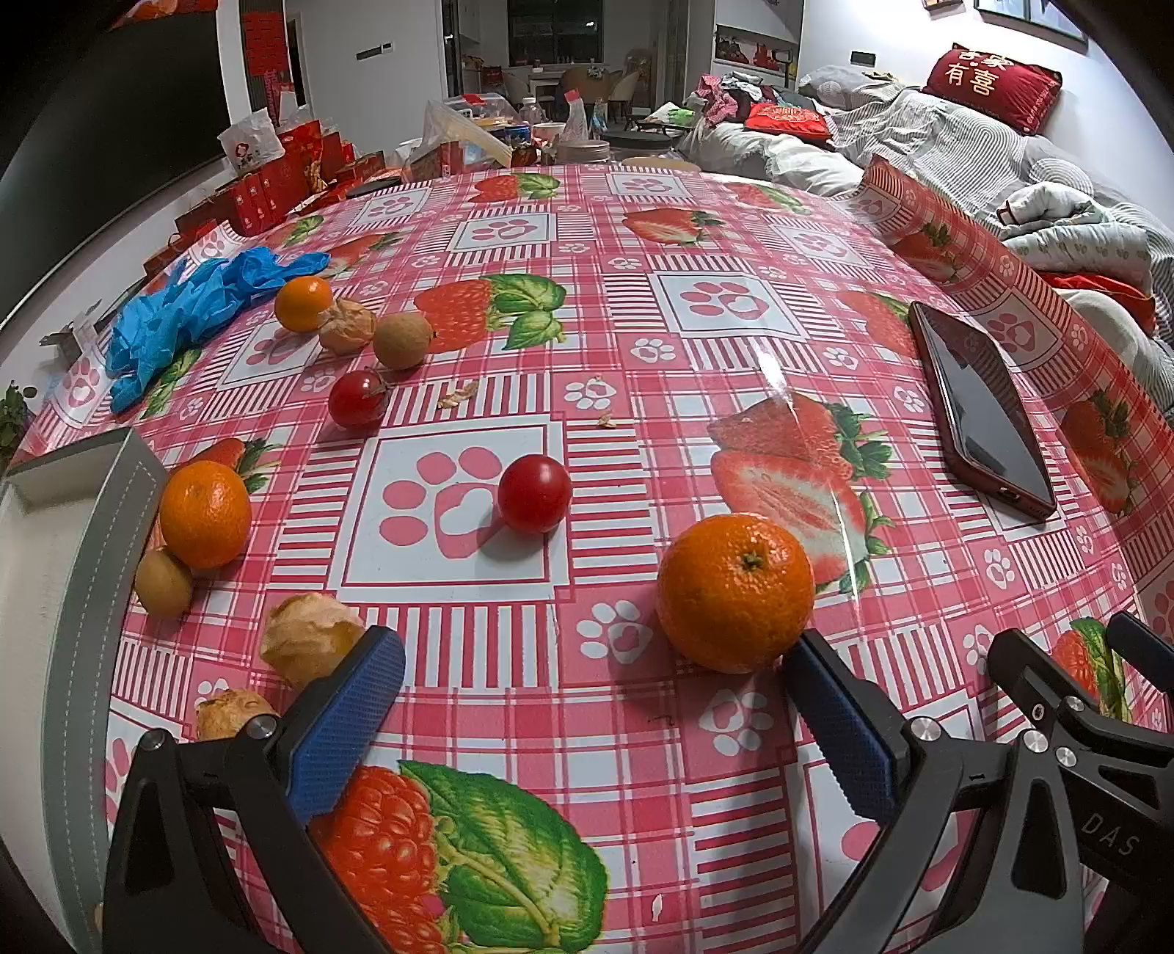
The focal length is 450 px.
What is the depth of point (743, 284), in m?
0.236
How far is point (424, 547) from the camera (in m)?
0.134
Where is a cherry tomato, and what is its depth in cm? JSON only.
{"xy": [536, 485], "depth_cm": 12.6}
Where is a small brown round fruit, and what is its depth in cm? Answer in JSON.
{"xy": [401, 343], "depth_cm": 17.1}
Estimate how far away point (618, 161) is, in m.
0.532
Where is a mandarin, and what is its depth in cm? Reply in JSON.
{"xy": [735, 588], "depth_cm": 9.3}
